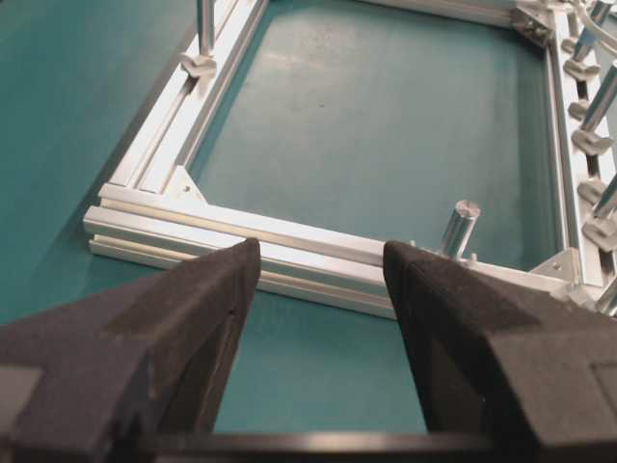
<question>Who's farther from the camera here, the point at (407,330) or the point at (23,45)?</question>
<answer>the point at (23,45)</answer>
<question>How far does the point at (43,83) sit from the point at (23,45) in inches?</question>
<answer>2.1 inches</answer>
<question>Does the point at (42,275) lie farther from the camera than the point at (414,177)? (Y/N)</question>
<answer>N</answer>
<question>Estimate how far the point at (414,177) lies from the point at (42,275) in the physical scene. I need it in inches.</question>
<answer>9.6 inches</answer>
